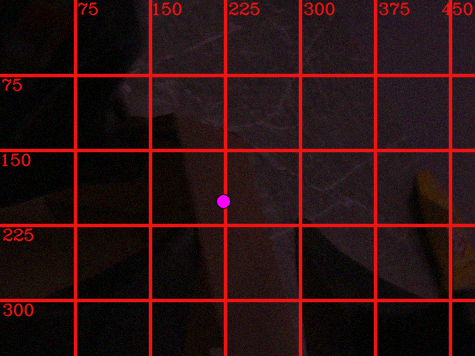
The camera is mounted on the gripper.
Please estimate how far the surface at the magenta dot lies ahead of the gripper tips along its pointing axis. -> 1.2 cm
